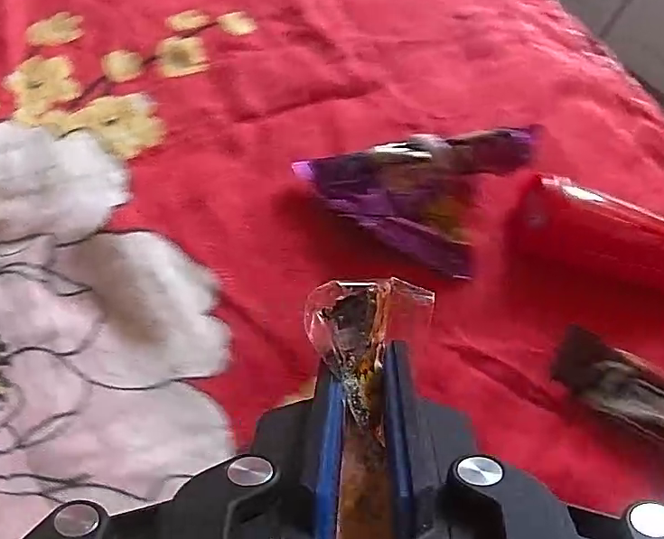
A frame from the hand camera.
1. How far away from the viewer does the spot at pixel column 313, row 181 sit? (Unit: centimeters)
Around 18.2cm.
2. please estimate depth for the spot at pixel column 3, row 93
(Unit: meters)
0.167m.
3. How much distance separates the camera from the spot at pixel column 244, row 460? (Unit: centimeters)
Depth: 8.3cm.
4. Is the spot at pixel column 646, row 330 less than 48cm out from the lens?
Yes.
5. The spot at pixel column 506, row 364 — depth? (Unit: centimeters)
I'd say 17.5cm.
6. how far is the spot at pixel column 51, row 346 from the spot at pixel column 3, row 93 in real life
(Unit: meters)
~0.097m
